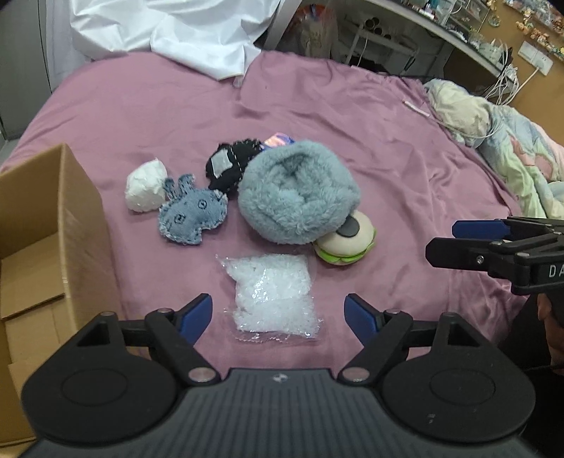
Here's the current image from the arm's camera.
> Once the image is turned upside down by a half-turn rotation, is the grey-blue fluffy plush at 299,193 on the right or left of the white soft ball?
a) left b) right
a
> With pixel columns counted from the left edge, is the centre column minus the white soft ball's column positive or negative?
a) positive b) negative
a
